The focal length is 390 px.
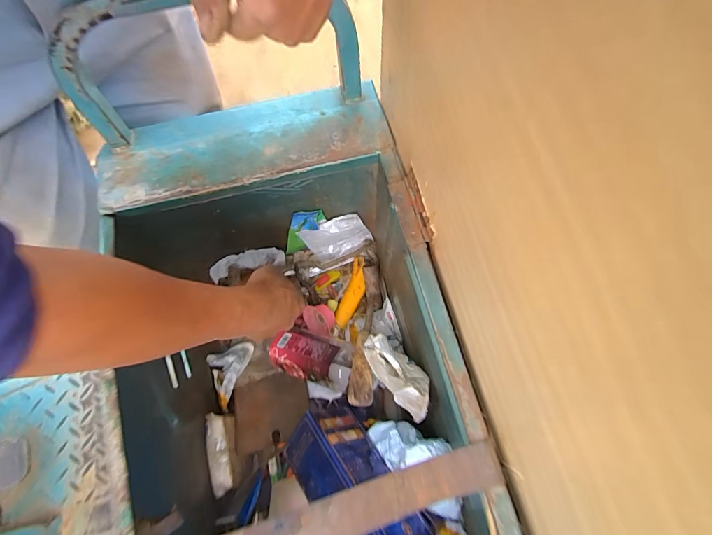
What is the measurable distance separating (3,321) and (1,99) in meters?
0.327

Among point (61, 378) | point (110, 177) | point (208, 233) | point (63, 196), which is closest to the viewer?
point (110, 177)

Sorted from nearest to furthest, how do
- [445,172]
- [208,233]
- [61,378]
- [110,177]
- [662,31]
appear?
[662,31]
[445,172]
[110,177]
[208,233]
[61,378]

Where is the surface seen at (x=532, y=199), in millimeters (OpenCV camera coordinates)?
(77, -30, 172)

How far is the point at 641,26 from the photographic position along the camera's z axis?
9.9cm

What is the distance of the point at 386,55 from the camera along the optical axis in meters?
0.356

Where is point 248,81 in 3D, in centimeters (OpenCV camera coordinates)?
(-40.8, -70.6, 149.0)

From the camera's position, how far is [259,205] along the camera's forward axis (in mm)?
552

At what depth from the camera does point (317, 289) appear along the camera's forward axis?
0.706 meters

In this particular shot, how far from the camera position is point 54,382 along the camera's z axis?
2.252 feet

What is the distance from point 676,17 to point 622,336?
149mm

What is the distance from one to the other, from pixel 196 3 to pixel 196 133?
8.07 inches

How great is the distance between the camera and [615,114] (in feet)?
0.375

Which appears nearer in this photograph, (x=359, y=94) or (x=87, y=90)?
(x=87, y=90)

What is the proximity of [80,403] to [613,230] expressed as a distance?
81.9 centimetres

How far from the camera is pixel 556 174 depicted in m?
0.149

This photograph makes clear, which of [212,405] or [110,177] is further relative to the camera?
[212,405]

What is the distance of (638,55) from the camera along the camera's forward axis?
3.99 inches

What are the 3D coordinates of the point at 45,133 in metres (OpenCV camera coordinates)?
(-0.356, -0.153, 0.449)

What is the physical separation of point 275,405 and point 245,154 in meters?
0.382

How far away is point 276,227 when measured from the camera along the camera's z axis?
2.037 feet

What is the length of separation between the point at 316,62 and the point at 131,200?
1.310m

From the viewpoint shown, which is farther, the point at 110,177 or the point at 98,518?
the point at 98,518
